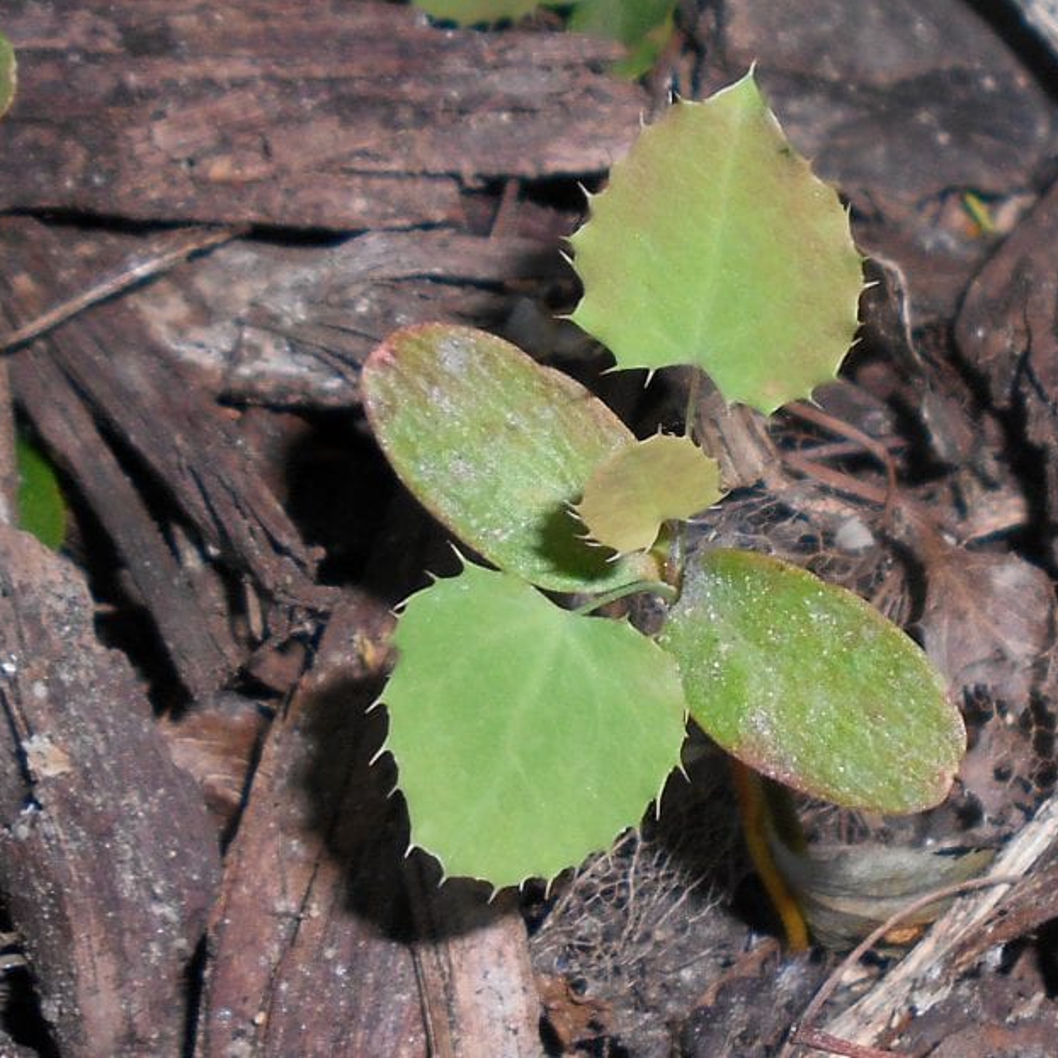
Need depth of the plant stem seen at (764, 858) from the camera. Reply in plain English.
Its depth is about 4.3in.

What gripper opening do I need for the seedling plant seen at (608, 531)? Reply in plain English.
1.1in

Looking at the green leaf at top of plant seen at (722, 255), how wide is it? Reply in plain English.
My estimate is 0.6in.

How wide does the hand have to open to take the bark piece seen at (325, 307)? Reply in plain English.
About 0.4in across.

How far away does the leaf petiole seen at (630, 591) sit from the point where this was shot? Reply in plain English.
The leaf petiole seen at (630, 591) sits about 3.8in away.

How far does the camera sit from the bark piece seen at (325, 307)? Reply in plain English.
Its depth is about 4.7in.

